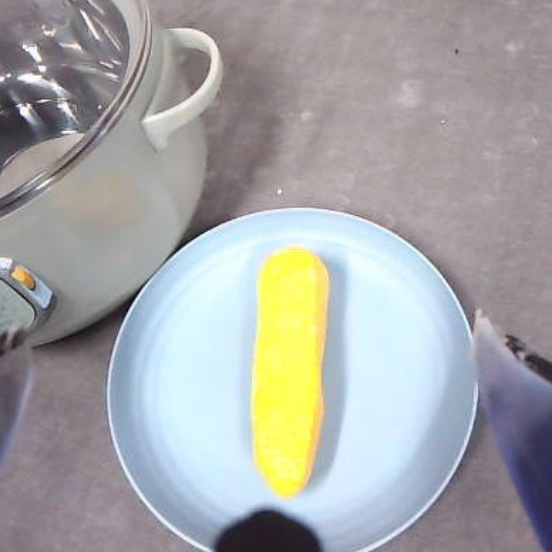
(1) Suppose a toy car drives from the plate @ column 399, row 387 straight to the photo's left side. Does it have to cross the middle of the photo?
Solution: Yes.
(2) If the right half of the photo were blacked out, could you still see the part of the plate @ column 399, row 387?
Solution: No.
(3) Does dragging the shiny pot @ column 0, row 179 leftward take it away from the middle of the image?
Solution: Yes.
